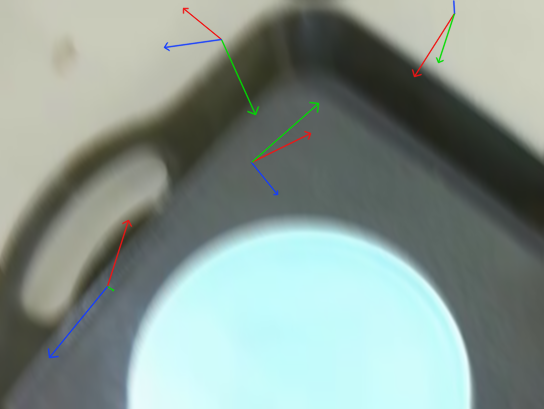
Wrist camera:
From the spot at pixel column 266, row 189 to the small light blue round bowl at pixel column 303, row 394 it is 0.098 meters.
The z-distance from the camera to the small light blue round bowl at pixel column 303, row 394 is 0.212 meters.
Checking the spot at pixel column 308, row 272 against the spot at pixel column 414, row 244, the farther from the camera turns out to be the spot at pixel column 414, row 244.
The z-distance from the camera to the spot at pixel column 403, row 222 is 0.276 meters.
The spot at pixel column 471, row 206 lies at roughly 0.279 meters from the camera.
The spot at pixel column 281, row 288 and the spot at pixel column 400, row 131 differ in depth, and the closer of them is the spot at pixel column 281, row 288.
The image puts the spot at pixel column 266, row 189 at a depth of 0.280 meters.
